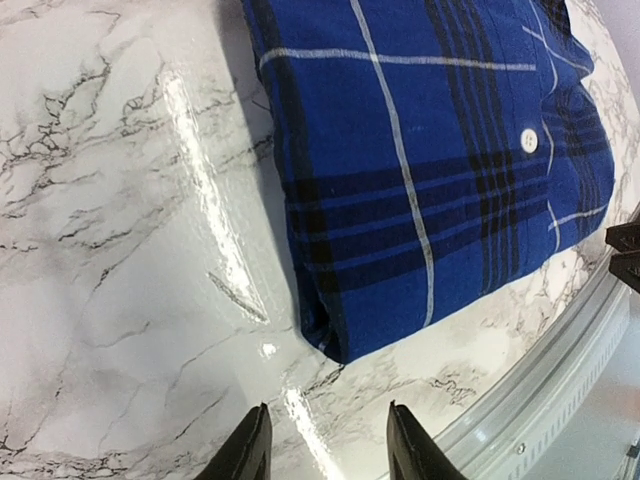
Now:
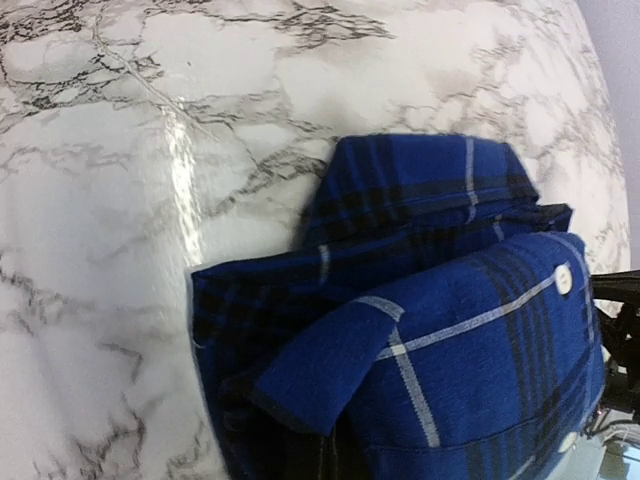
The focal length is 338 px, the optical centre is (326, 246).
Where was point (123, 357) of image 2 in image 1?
[105, 16]
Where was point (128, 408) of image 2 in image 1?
[99, 53]
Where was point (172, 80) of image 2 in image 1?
out of view
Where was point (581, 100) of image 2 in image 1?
out of view
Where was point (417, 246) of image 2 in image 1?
out of view
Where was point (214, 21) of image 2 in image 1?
out of view
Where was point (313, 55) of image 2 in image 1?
out of view
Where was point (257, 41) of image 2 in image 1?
out of view
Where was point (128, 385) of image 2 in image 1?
[104, 35]
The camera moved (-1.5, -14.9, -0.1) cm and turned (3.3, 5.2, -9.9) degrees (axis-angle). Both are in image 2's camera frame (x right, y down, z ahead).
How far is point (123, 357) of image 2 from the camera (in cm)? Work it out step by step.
Match in image 1: (105, 16)
Lens distortion: too large to triangulate
Depth by eye ≈ 10.0 cm
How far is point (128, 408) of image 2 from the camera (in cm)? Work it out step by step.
Match in image 1: (99, 53)
Lens distortion: too large to triangulate
Depth by eye ≈ 9.9 cm
